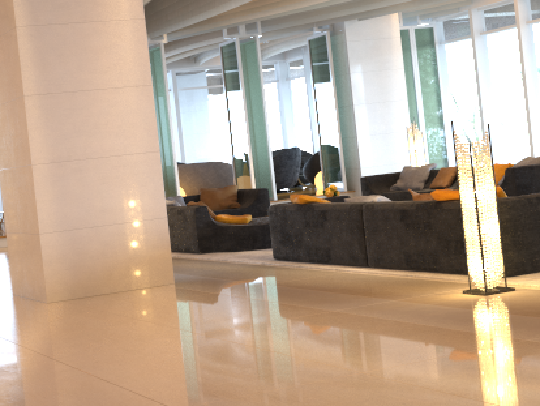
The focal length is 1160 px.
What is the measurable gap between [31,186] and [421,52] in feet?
49.8

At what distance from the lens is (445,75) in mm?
24620

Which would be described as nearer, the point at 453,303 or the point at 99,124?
the point at 453,303

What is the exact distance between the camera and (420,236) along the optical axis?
9.55m

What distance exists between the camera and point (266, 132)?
22.4 m

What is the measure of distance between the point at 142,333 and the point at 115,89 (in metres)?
3.44

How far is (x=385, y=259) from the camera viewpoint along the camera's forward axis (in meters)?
10.1

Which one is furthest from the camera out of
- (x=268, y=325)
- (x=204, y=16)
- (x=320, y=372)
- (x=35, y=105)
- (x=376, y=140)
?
(x=376, y=140)

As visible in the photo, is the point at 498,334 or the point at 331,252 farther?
the point at 331,252

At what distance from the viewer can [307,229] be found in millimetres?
11234

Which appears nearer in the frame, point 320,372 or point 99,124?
point 320,372

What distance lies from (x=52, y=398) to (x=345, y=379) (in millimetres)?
1476

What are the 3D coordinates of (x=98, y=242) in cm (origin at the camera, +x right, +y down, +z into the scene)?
(-157, 36, 1051)

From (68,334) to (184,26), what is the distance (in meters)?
12.8

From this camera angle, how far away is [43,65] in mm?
10288

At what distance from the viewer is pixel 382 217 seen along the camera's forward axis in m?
10.0

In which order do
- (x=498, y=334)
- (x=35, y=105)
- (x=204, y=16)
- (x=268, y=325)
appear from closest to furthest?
(x=498, y=334) → (x=268, y=325) → (x=35, y=105) → (x=204, y=16)

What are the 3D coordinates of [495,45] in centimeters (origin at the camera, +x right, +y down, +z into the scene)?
(437, -309, 2311)

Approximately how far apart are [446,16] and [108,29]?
1460 centimetres

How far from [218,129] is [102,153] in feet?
64.1

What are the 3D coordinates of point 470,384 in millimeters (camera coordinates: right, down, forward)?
(877, 800, 5259)

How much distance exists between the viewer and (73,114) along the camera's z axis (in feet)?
34.2

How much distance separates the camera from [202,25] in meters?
21.1
